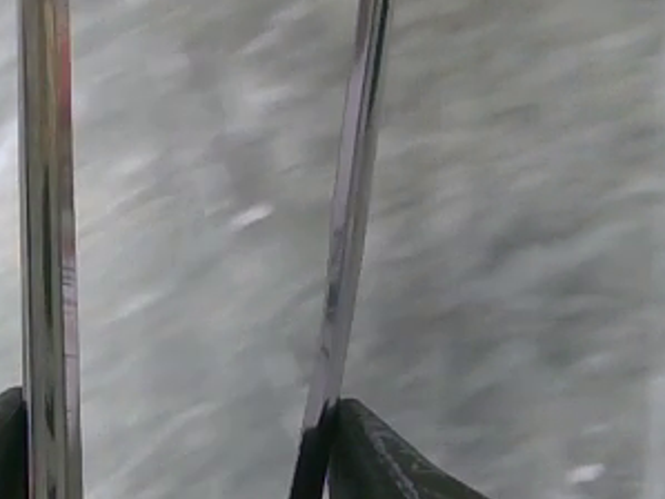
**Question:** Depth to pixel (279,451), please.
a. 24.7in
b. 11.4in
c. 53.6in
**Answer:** b

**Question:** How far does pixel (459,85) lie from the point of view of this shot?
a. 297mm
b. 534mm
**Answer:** a

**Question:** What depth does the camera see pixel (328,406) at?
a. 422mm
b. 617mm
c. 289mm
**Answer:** c

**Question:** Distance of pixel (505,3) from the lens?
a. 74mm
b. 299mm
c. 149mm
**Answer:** b

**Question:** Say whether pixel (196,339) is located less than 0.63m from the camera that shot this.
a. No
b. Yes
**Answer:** b

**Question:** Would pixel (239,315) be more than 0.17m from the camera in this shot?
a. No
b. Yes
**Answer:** b

